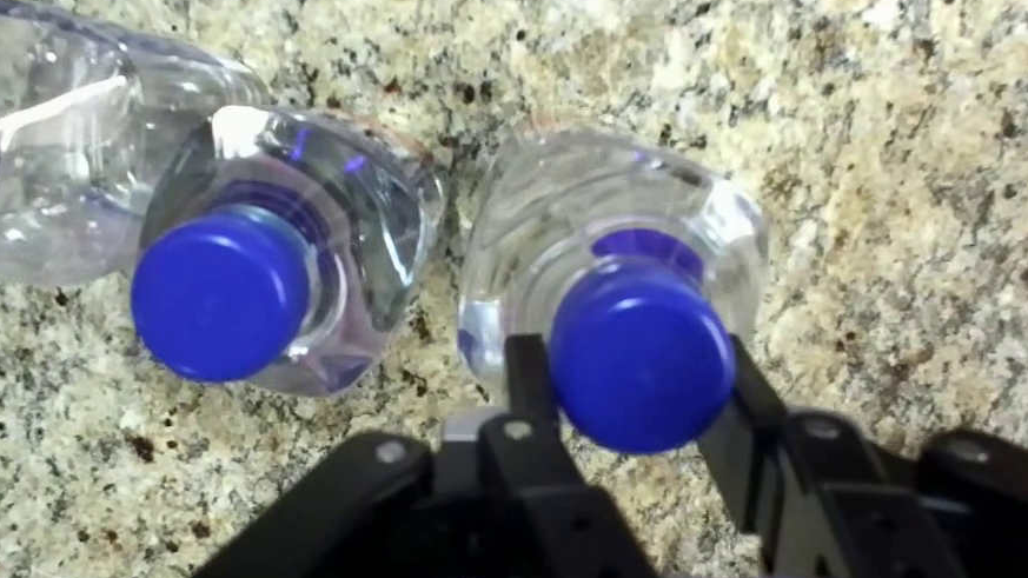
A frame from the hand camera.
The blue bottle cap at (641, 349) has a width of 1.2 inches.
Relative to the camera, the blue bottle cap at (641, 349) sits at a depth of 5.5 inches.
